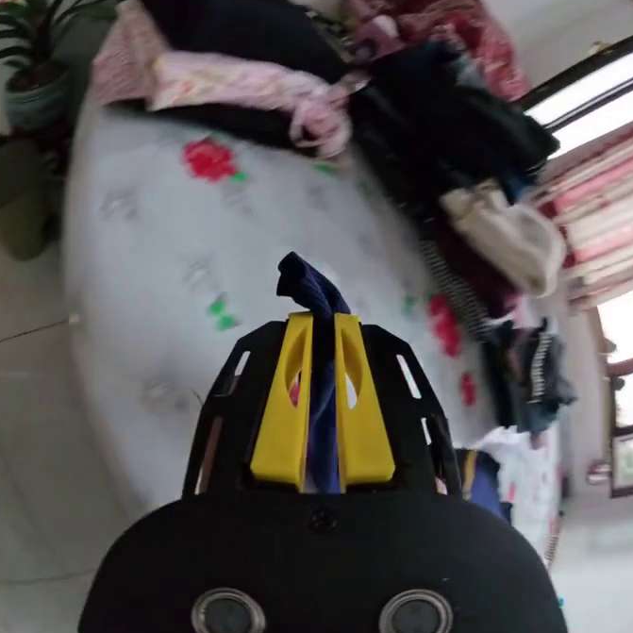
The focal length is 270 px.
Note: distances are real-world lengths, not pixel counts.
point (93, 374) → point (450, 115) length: 22 inches
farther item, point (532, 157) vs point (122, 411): point (532, 157)
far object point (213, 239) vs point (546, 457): point (546, 457)
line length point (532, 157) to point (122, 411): 23 inches
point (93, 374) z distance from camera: 7 inches
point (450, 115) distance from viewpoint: 12 inches
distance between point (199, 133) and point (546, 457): 66 inches
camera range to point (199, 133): 11 inches
